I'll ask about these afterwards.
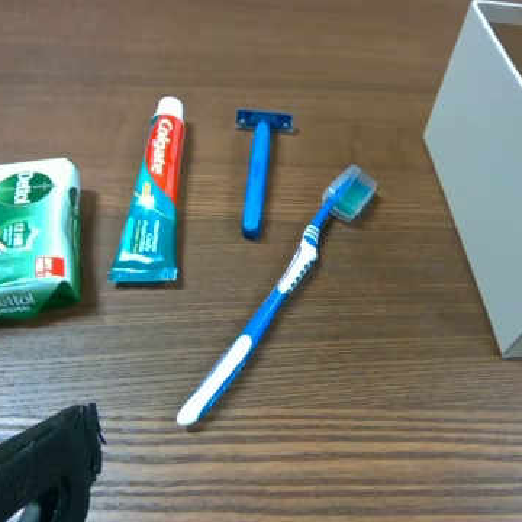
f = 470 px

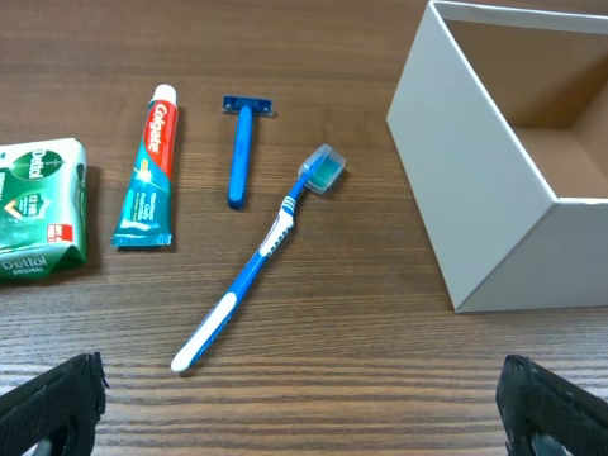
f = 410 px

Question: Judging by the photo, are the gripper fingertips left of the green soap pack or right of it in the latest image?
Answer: right

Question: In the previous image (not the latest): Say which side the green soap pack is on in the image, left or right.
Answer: left

